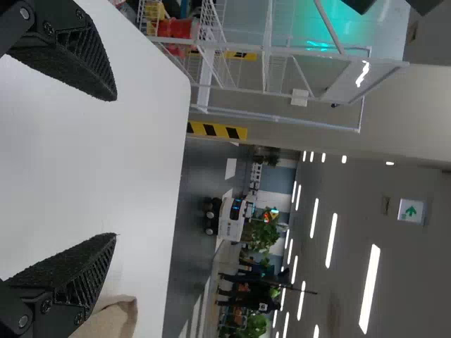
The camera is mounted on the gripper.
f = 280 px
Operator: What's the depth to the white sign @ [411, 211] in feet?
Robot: 9.4
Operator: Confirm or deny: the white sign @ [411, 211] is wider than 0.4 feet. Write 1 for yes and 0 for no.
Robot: 1
